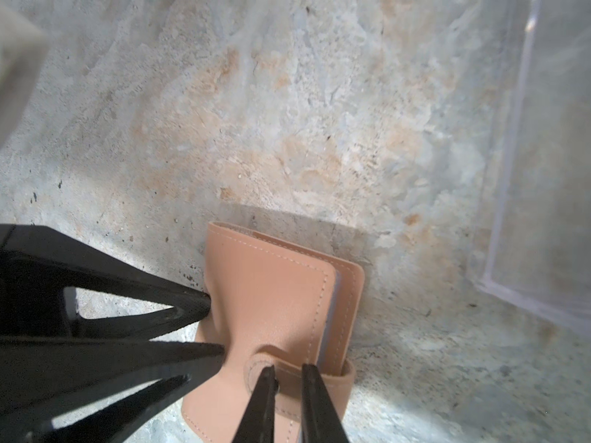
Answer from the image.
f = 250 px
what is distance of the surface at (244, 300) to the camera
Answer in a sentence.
In camera coordinates, the surface at (244, 300) has a depth of 120 millimetres.

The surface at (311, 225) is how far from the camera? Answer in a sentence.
The range from the camera to the surface at (311, 225) is 121 millimetres.

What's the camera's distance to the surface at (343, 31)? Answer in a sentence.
In camera coordinates, the surface at (343, 31) has a depth of 113 millimetres.

